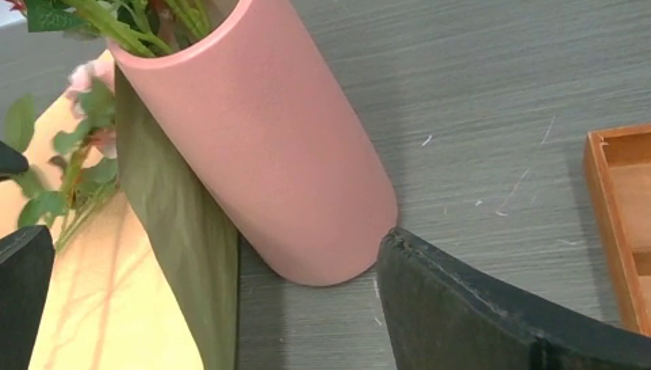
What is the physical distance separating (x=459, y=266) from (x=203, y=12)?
24.7 cm

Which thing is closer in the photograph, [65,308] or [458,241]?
[458,241]

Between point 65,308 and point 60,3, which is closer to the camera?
point 60,3

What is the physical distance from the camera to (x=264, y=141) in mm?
316

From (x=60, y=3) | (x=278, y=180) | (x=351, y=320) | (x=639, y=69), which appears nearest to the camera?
(x=60, y=3)

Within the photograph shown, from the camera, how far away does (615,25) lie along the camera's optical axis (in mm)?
532

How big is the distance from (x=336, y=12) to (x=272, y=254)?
307 millimetres

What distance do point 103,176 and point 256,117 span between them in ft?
1.053

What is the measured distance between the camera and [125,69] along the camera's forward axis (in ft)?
0.910

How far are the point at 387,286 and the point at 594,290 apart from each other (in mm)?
339

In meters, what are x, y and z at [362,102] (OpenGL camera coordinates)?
(0.032, 0.078, -0.561)

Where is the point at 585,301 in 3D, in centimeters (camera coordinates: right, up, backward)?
(17.3, -7.9, -43.5)

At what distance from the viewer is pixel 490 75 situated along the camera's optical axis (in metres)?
0.539

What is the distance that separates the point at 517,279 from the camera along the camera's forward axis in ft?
1.483

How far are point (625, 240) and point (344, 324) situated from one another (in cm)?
19.7

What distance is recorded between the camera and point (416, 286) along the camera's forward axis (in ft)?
0.412

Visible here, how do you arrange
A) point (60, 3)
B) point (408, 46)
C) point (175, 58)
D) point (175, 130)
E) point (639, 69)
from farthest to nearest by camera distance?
1. point (408, 46)
2. point (639, 69)
3. point (175, 130)
4. point (175, 58)
5. point (60, 3)

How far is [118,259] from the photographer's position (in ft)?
1.800

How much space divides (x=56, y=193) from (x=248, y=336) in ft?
0.748

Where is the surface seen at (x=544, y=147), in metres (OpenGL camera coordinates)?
(0.169, 0.030, -0.495)

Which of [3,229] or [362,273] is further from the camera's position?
[3,229]

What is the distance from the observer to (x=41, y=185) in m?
0.536

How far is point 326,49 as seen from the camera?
604mm
